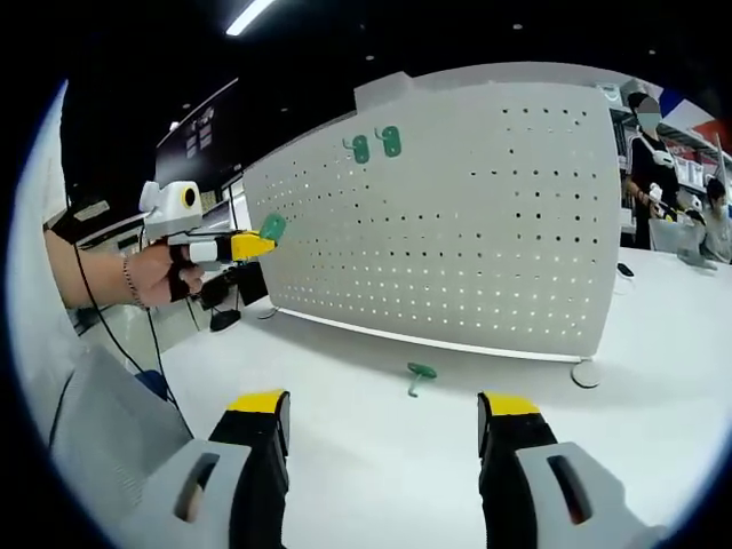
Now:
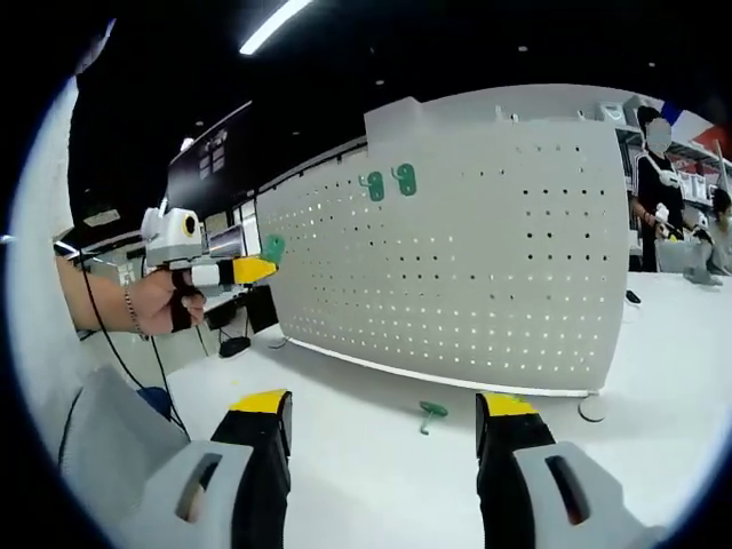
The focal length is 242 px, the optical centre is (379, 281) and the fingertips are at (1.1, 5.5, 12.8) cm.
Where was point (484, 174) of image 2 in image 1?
[470, 134]
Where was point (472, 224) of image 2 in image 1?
[459, 183]
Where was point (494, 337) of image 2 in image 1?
[482, 298]
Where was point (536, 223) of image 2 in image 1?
[524, 182]
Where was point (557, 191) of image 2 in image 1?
[545, 152]
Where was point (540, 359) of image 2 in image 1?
[530, 321]
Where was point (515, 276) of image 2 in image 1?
[503, 235]
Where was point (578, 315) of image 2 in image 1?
[568, 276]
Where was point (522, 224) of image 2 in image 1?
[509, 183]
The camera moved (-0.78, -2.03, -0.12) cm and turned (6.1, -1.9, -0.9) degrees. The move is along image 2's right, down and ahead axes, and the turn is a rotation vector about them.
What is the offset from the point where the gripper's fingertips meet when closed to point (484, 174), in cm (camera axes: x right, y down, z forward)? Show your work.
Same point in image 1: (470, 134)
Lens distortion: too large to triangulate
Estimated depth ≈ 25.6 cm
Right of the camera ≈ 12.8 cm
Down from the camera ≈ -13.1 cm
From the fingertips = (right, down, depth) - fingertips = (12.8, -13.1, 25.6) - (1.1, 5.5, 12.8) = (11.7, -18.6, 12.8) cm
Between the fingers? no
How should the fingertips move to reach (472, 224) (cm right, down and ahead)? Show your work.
Same point in image 1: (459, 183)
Lens distortion: too large to triangulate
Estimated depth ≈ 28.3 cm
Right of the camera ≈ 11.7 cm
Down from the camera ≈ -7.1 cm
From the fingertips = (right, down, depth) - fingertips = (11.7, -7.1, 28.3) - (1.1, 5.5, 12.8) = (10.6, -12.6, 15.5) cm
Between the fingers? no
